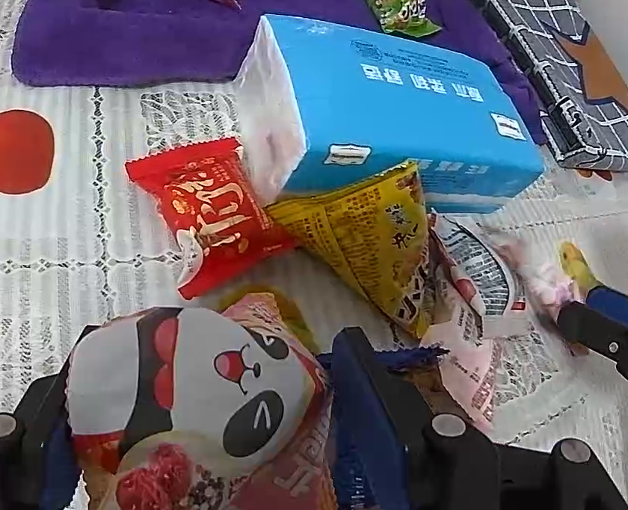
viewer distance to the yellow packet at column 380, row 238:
18.2 cm
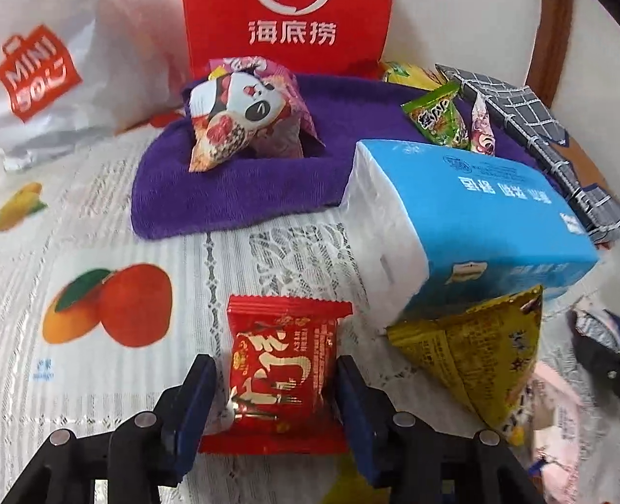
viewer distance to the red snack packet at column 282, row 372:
9.7 cm
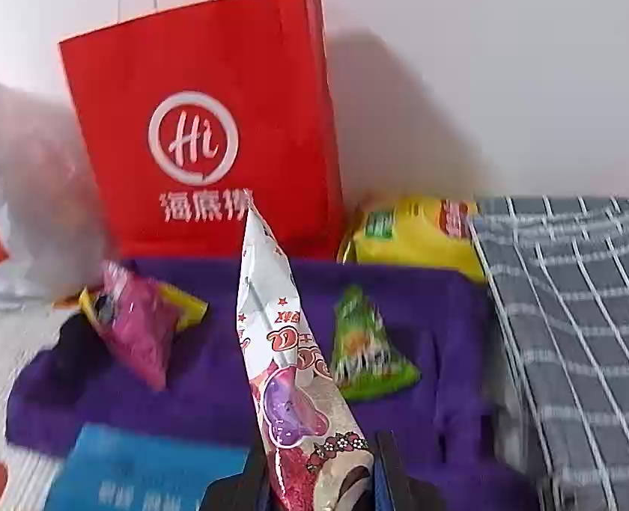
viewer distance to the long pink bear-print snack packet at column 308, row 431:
9.7 cm
